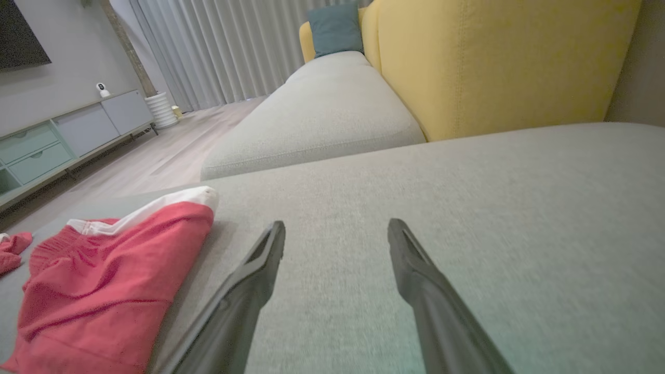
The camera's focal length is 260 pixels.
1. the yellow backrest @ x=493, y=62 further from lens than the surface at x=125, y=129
no
